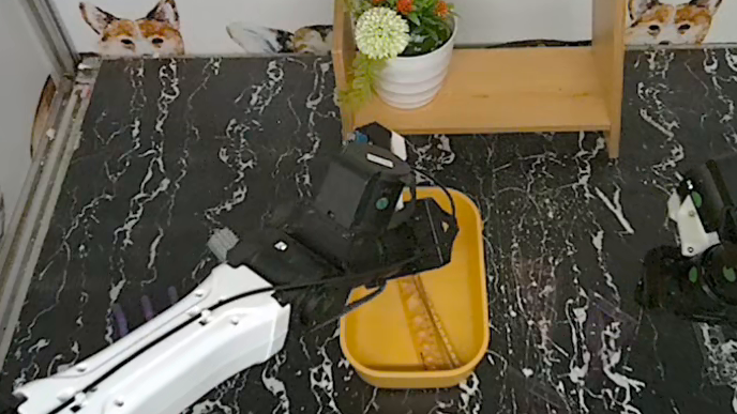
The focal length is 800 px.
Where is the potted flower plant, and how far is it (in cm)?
(403, 29), 95.4 cm
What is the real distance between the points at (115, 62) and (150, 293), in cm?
43.8
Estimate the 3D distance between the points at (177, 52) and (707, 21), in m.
0.838
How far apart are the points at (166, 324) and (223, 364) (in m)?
0.048
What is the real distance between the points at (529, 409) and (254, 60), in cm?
67.1
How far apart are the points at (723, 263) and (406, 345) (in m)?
0.383
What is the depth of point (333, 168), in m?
0.633
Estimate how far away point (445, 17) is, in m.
1.017
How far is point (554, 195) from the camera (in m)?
1.078
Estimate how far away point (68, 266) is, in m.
1.012
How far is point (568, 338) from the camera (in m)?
0.946
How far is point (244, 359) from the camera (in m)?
0.558
